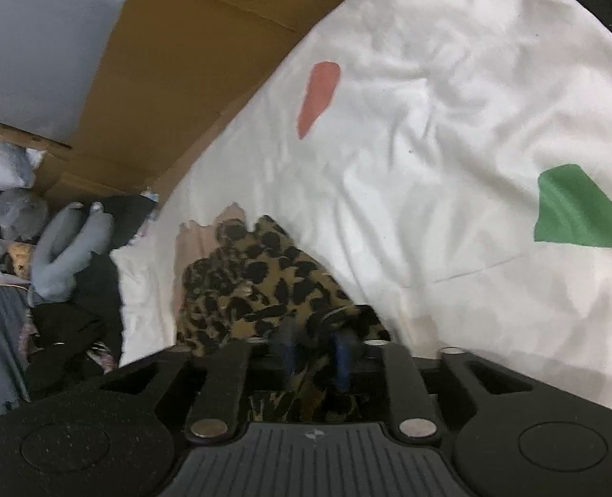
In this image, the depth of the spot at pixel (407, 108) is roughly 213 millimetres.
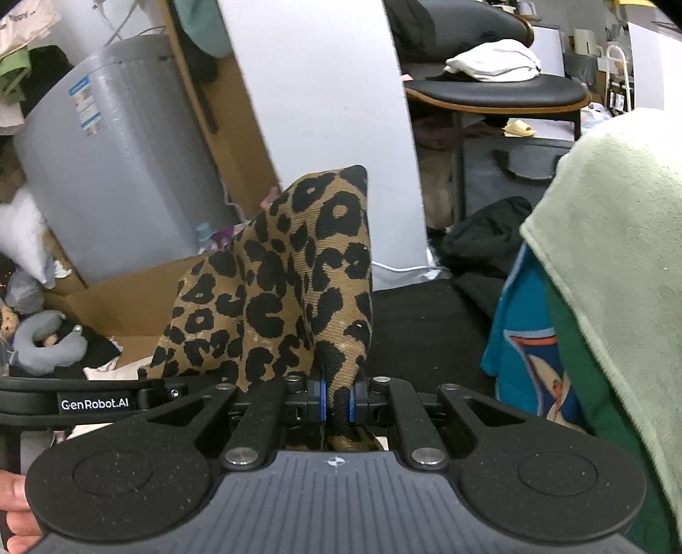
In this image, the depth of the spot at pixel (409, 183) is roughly 522 millimetres.
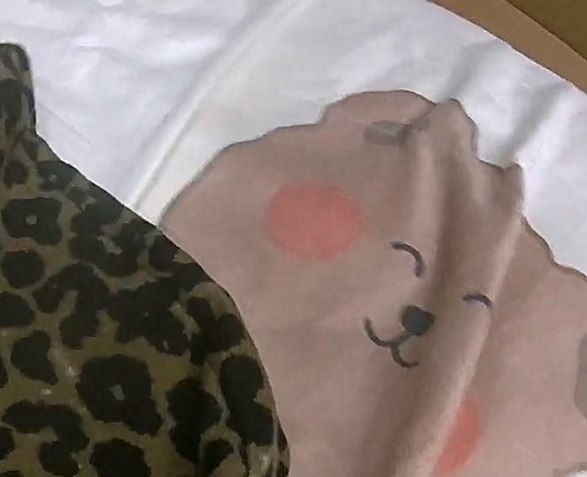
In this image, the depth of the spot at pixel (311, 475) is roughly 188 millimetres.
